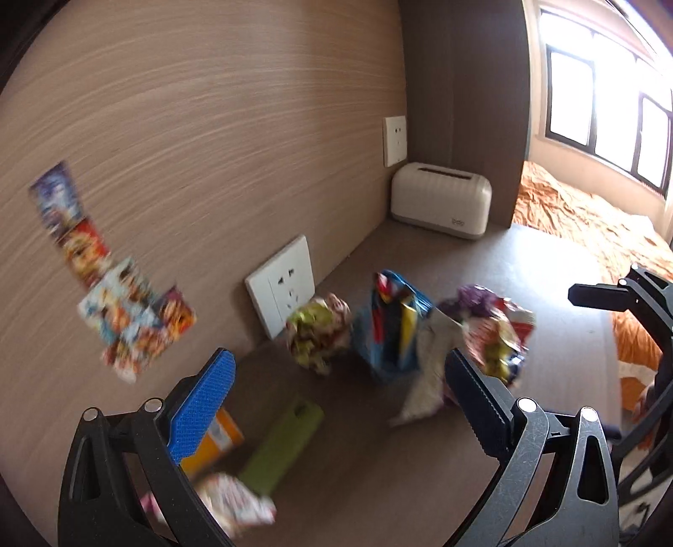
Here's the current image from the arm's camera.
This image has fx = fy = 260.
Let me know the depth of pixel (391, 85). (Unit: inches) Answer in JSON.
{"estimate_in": 12.7}

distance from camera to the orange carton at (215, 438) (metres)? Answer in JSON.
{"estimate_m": 0.158}

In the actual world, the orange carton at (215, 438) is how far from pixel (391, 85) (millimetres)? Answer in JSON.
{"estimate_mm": 502}

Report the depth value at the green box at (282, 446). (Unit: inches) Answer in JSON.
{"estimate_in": 6.6}

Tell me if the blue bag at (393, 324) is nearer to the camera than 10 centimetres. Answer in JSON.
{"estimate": false}

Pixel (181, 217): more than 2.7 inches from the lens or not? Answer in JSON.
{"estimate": true}

